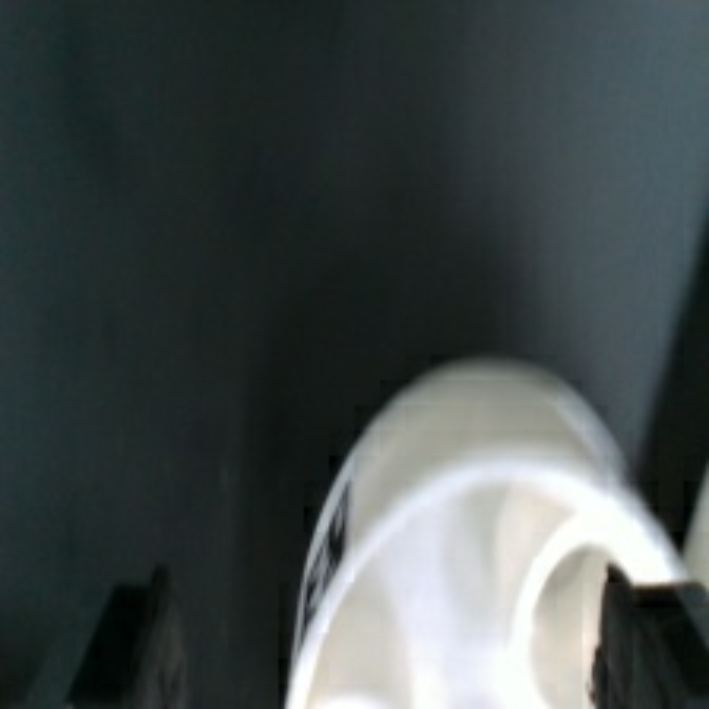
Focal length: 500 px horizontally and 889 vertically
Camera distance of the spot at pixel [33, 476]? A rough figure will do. Roughly 5 in.
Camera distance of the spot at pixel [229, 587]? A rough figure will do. Roughly 6 in.
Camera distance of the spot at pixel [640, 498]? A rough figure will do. Roughly 5 in.
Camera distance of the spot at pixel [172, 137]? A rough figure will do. Roughly 5 in.
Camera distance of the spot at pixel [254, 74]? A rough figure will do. Roughly 5 in.
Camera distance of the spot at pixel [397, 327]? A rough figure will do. Roughly 5 in.
